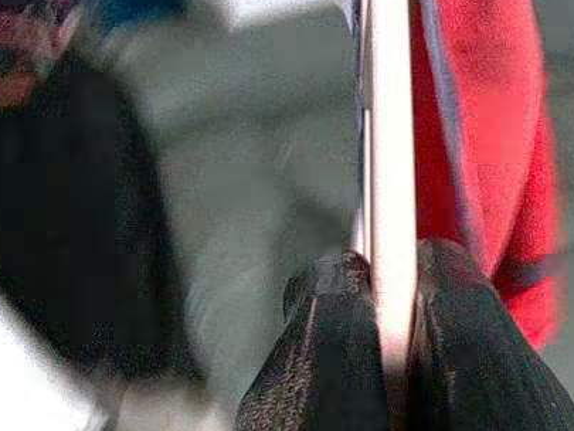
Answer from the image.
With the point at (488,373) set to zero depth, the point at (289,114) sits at 0.934 m.
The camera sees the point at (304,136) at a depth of 0.923 m.
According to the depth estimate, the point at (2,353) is 0.675 m from the camera.
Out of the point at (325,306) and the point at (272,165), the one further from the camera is the point at (272,165).
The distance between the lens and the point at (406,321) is 0.077 m.
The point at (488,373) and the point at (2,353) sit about 0.717 m from each other.
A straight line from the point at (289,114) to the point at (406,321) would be 0.938 m long.
